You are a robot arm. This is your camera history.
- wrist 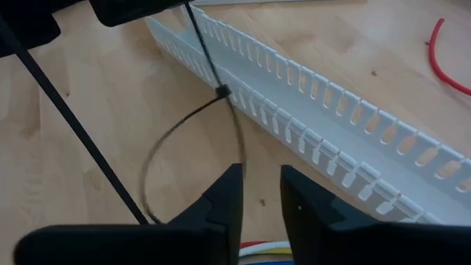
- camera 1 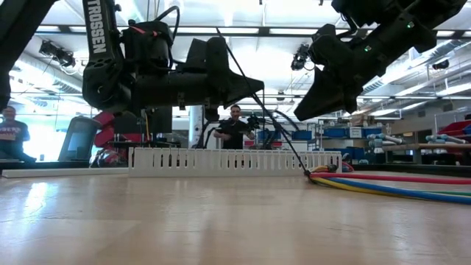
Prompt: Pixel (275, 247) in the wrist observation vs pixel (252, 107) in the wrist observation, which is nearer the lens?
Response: pixel (275, 247) in the wrist observation

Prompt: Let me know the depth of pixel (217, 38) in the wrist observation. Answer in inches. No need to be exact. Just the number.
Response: 12

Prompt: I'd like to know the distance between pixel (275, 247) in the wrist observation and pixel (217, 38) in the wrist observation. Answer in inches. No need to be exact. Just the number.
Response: 10

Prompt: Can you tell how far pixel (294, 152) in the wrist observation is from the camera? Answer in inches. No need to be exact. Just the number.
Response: 9

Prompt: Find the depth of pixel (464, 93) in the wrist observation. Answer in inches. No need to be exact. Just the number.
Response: 9

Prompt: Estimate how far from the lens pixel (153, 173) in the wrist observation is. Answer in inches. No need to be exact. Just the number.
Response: 9

